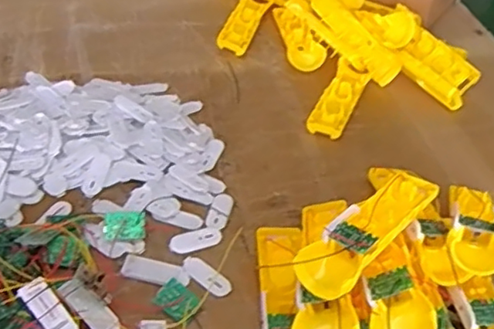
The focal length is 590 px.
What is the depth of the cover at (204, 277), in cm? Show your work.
Edge pixels: (185, 259), (228, 294)
Physical size: about 5.0 cm
Apparent size = sqrt((228 - 185)^2 + (294 - 259)^2) = 55 px
Distance = focal length * physical size / apparent size = 590 * 5.0 / 55 = 53.6 cm
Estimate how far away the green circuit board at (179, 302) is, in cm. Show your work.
Edge pixels: (161, 286), (191, 312)
Physical size: about 3.4 cm
Apparent size = sqrt((191 - 161)^2 + (312 - 286)^2) = 40 px
Distance = focal length * physical size / apparent size = 590 * 3.4 / 40 = 50.1 cm
